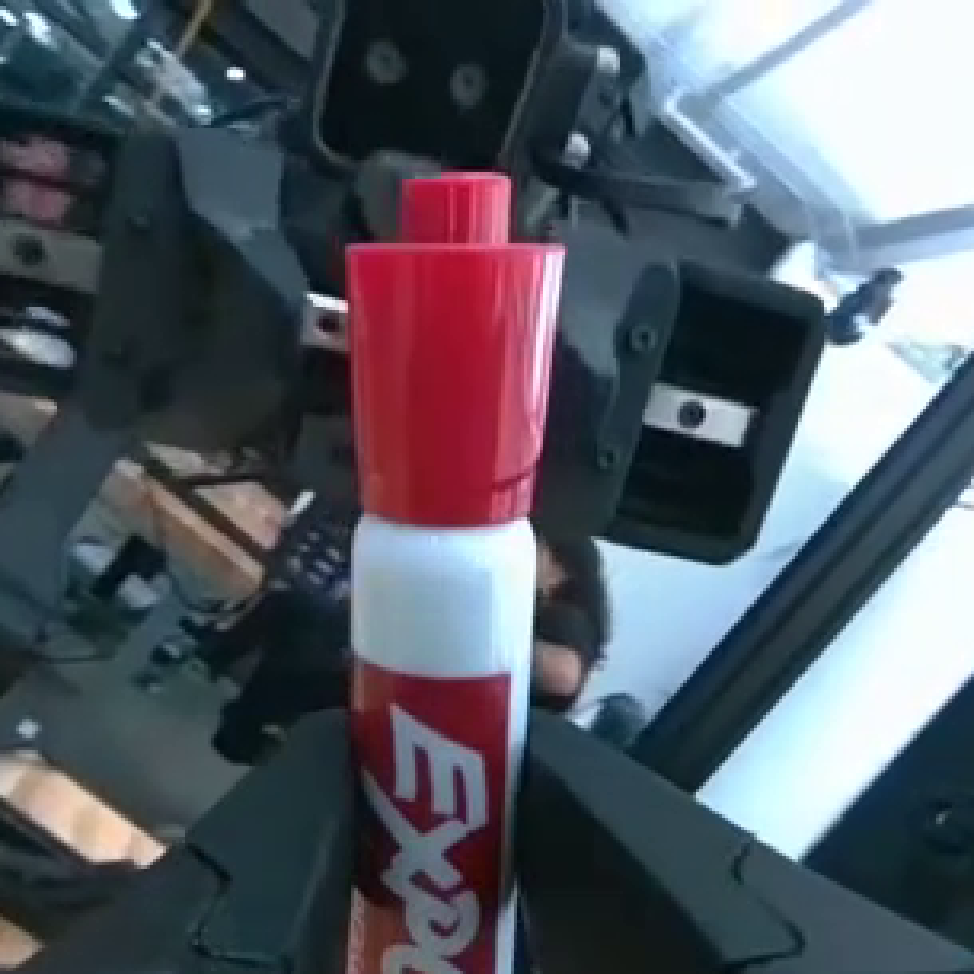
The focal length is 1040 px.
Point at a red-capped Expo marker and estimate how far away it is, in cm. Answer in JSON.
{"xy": [448, 289], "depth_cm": 7.8}
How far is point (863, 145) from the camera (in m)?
3.790
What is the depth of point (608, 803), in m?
0.082
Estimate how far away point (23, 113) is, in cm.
20.2
